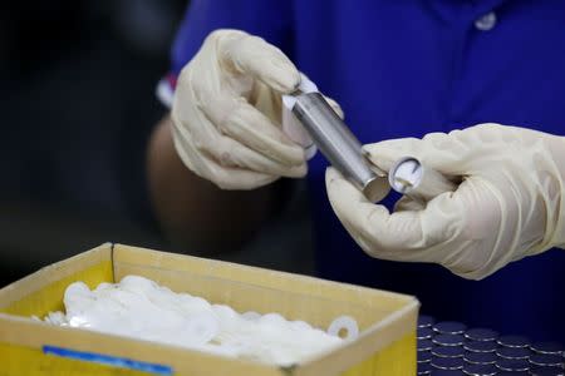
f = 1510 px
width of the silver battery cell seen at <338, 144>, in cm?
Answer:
It's about 1.8cm across.
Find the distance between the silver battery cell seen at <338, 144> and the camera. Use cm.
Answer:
It's 77.1cm away.
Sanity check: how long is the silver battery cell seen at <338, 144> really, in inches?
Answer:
Probably 2.7in.
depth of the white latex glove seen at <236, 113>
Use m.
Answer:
Roughly 0.861m.
